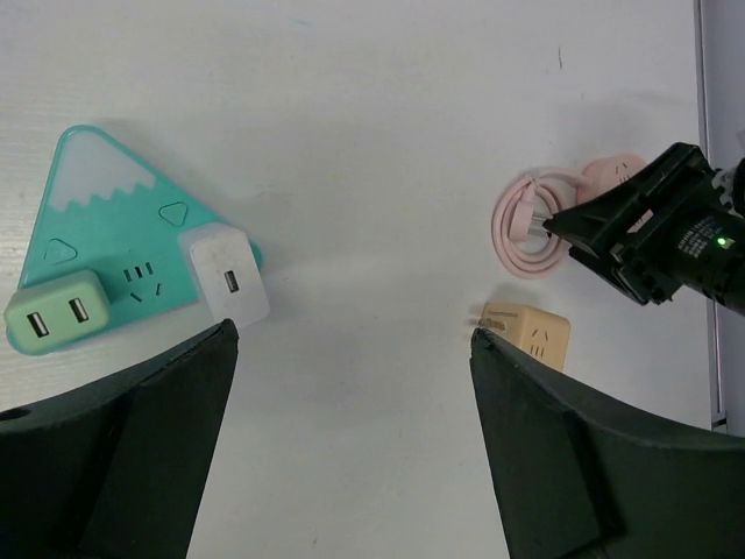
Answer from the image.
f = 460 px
**If the tan cube adapter and the white charger were towed in a line straight toward the camera, would the tan cube adapter be in front? Return JSON.**
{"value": "no"}

**After swapping the tan cube adapter with the white charger, is the white charger on the left or right side of the tan cube adapter, as seen by the camera? Return JSON.**
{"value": "right"}

**If the photo is rotated 180 degrees, on which side of the teal triangular power strip does the tan cube adapter appear, left or right? Return JSON.**
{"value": "left"}

**To centre the white charger, which direction would be counterproductive to pan, left or right? Return JSON.**
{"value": "right"}

**If the tan cube adapter and the white charger were towed in a line straight toward the camera, would the tan cube adapter be in front? Return JSON.**
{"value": "no"}

**Tearing strips off a print of this image starting at its bottom, which of the tan cube adapter or the teal triangular power strip is torn away first? Return JSON.**
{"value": "the tan cube adapter"}

